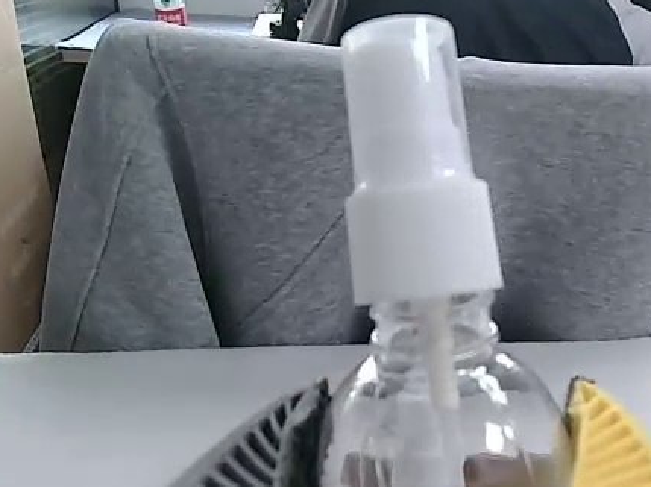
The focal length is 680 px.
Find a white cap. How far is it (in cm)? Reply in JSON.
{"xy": [419, 207], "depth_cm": 10.0}
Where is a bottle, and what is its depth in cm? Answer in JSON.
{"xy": [445, 452], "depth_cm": 10.4}
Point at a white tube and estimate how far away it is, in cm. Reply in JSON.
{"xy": [439, 342], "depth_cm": 10.5}
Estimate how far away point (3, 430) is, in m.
0.399
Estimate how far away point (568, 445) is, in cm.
11.5
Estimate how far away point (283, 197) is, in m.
0.433
